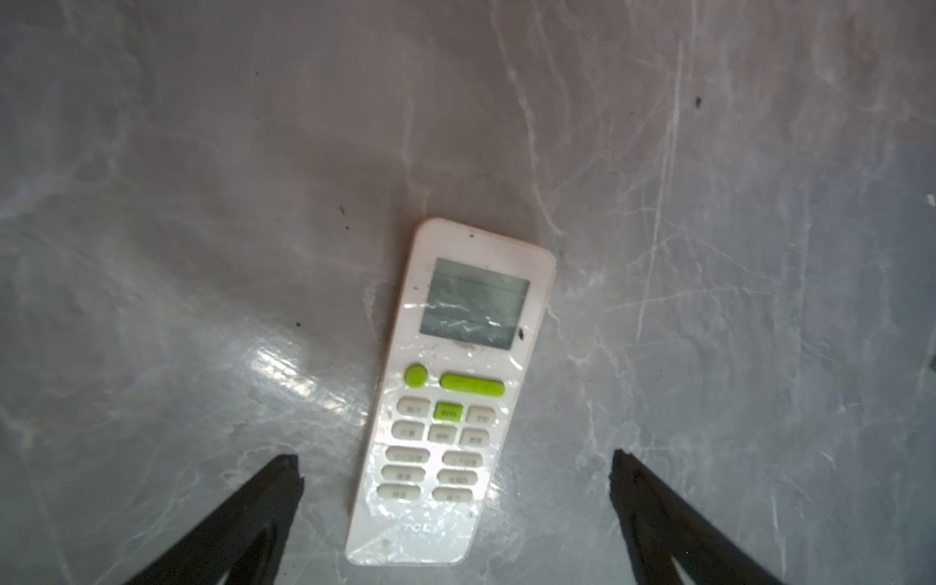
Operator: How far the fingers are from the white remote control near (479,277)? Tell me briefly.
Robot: Close to 61 mm.
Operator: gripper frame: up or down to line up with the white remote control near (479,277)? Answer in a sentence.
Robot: You'd move up.
